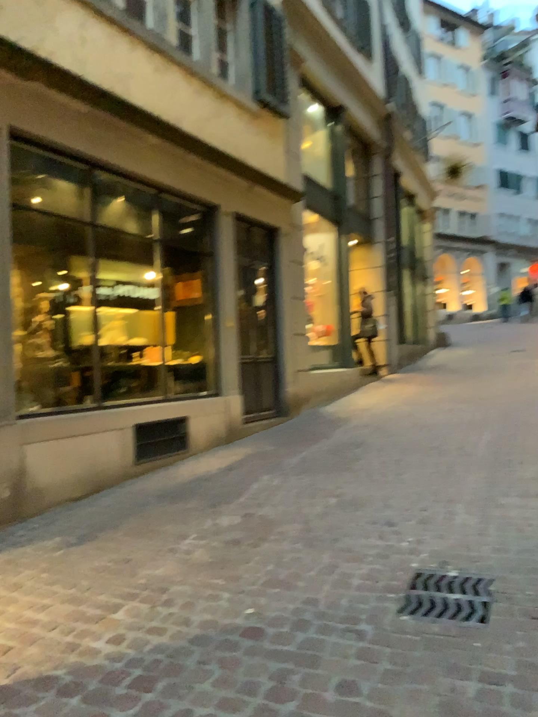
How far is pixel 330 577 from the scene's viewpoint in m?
2.85

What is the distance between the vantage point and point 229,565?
3029 millimetres

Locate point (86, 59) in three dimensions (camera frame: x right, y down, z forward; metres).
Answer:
(-1.39, -2.24, 4.57)

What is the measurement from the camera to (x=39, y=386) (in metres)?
4.45

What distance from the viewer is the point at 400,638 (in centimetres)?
228

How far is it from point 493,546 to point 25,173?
12.7 feet

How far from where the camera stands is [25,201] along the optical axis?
4.18 m

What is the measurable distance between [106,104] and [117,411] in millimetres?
2415

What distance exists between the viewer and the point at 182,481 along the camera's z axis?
4.59 meters

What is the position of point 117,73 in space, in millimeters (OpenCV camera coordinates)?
(-1200, -2223, 4773)

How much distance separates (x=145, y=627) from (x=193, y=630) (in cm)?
21

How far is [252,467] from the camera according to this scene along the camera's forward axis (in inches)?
192

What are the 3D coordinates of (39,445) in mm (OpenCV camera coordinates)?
(-1598, 662, 4172)

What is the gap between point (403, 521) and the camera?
3.53 m

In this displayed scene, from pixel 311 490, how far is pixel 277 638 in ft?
6.33

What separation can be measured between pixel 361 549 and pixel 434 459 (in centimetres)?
180

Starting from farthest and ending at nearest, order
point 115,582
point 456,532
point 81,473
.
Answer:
1. point 81,473
2. point 456,532
3. point 115,582

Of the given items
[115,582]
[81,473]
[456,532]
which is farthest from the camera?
[81,473]

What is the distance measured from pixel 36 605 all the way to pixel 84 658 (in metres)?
0.56

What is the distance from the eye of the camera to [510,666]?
2.06m

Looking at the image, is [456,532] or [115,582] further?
[456,532]
